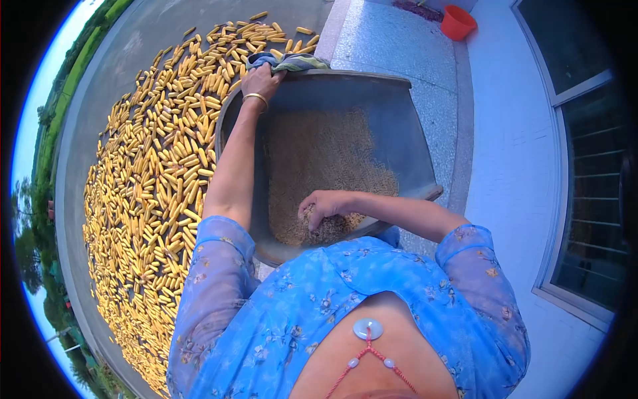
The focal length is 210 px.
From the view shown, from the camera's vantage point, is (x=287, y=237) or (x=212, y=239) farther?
(x=287, y=237)

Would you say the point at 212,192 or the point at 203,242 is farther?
the point at 212,192

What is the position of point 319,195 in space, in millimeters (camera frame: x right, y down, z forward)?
(-9, -4, 428)

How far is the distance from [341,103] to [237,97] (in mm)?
287

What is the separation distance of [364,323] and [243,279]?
0.15m

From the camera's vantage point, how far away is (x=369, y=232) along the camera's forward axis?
423mm

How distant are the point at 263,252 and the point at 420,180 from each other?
421mm

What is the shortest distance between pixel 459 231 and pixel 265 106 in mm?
417

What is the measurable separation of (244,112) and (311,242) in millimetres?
330

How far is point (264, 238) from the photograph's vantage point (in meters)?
0.49

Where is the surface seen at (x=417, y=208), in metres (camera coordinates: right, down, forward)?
(0.181, 0.019, 0.367)

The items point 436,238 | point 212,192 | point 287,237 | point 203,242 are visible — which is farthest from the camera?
point 287,237

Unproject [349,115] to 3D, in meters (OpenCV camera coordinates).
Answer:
(0.072, -0.232, 0.542)

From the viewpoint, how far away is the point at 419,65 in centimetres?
139.3

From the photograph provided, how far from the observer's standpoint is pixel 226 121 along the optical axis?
15.84 inches

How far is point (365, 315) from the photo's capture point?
0.18 meters

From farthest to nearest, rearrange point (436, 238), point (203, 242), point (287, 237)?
1. point (287, 237)
2. point (436, 238)
3. point (203, 242)

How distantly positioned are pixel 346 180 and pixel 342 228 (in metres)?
0.14

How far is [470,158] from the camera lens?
136.4cm

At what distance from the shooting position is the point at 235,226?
0.26 meters

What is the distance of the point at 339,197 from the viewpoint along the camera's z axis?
0.41 m

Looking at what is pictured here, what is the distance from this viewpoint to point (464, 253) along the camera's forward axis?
23.1 cm
